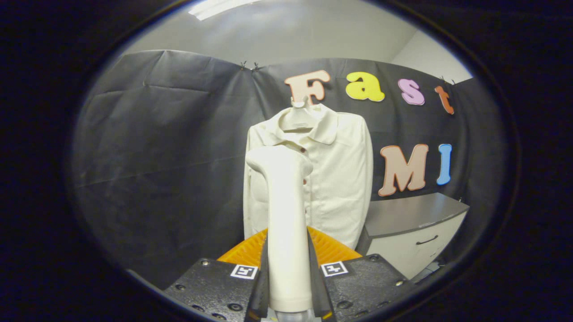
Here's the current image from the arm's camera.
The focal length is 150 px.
depth of the black cloth wall at [170, 170]
Round it. Reply in plain English.
The distance from the camera to the black cloth wall at [170, 170] is 0.41m.
So how far away from us is point [323, 111] in this picture? Round it. Reply in plain English.
The camera is separated from point [323, 111] by 0.41m.
What's the spatial distance between the black cloth wall at [170, 170] and the cream button-up shirt at [340, 179]? Round it. Reply in plain English.
Measured in 3D, the distance from the black cloth wall at [170, 170] to the cream button-up shirt at [340, 179] is 0.58m.
Point [190, 229] or point [277, 66]: which one is farther away from the camera? Reply in plain English.
Comparing point [277, 66] and point [190, 229], the more distant object is point [277, 66].
From this vantage point, how far off is the cream button-up shirt at [340, 179]? Round it. Reply in plain English.
In this image, the depth of the cream button-up shirt at [340, 179] is roughly 0.38m.
depth from camera for point [276, 126]
Round it. Reply in plain English.
Point [276, 126] appears at a camera distance of 0.43m.
Range to point [294, 267]? Round it. Reply in plain English.
Point [294, 267] appears at a camera distance of 0.08m.
I need to know which of point [334, 105] and point [262, 180] is farther from the camera. Reply in plain English.
Comparing point [334, 105] with point [262, 180], the object at greater depth is point [334, 105].
